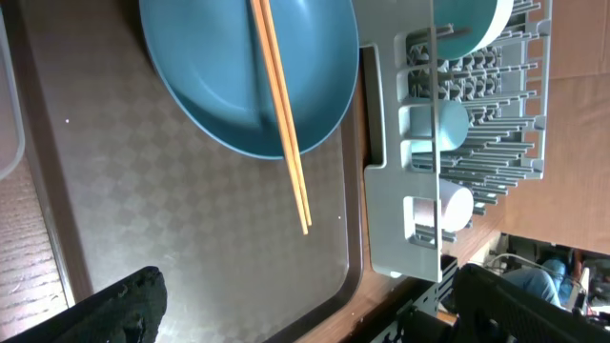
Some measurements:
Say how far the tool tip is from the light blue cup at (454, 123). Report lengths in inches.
Approximately 12.7 inches.
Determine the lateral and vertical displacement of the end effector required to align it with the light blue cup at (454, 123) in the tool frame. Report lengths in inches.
Aligning the claw with the light blue cup at (454, 123) in the gripper frame takes 6.7 inches to the right and 1.3 inches down.
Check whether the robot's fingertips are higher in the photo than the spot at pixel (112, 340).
Yes.
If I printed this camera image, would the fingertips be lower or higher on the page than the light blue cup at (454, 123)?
The fingertips are lower in the camera image.
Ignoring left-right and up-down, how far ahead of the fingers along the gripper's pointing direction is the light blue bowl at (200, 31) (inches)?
8.1 inches.
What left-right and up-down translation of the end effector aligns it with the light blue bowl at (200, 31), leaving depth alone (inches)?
3.4 inches to the left and 2.5 inches up, then it's aligned.
